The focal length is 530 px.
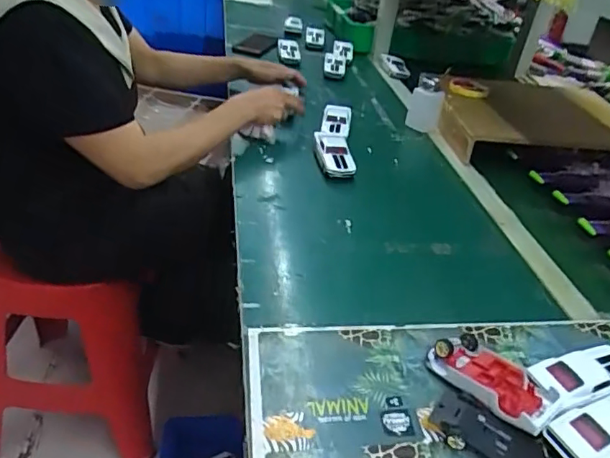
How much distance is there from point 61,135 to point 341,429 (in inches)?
23.45

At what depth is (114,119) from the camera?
77.3 cm

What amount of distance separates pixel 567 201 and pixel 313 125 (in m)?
0.50

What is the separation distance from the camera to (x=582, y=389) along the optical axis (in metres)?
0.49

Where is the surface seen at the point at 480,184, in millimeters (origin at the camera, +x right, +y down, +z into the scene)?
(315, -79, 926)

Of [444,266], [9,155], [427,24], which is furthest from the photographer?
[427,24]

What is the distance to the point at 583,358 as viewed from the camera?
1.741 ft

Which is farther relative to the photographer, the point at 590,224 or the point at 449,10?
the point at 449,10

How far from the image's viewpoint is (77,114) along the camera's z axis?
75.9cm

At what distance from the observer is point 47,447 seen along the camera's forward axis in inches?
49.43

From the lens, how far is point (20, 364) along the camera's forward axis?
1431mm

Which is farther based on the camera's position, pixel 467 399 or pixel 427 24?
pixel 427 24

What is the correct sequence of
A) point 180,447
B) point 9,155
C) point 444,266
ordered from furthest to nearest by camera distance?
point 180,447
point 9,155
point 444,266

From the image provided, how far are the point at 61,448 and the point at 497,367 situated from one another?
3.673 ft

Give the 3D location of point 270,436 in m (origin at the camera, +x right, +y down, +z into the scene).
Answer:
(-0.030, 0.183, 0.467)

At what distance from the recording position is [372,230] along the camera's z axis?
0.75 m

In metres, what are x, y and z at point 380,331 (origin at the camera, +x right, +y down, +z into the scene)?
(0.084, 0.115, 0.585)

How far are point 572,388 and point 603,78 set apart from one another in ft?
3.50

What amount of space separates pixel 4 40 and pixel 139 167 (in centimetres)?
23.6

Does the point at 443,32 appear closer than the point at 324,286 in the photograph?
No

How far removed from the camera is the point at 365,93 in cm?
120.4

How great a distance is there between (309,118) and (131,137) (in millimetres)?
416

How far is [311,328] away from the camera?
57.9cm
